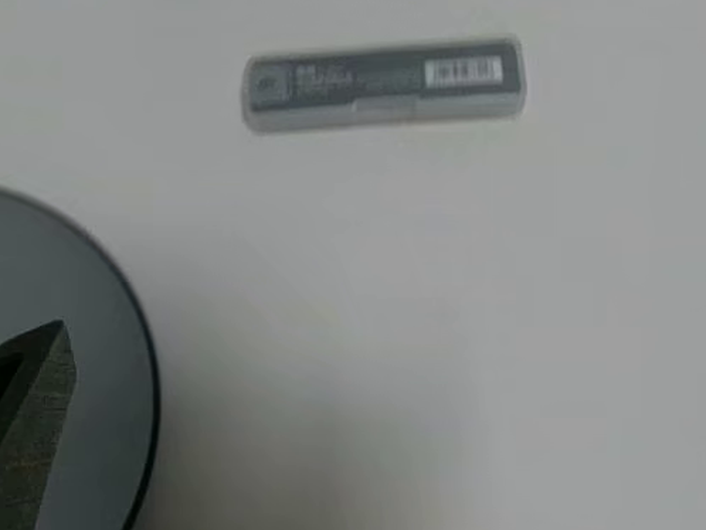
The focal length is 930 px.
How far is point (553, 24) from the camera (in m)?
0.463
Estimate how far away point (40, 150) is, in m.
0.445
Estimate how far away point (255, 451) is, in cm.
37.8
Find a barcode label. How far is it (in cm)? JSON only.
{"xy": [451, 70], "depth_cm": 44.1}
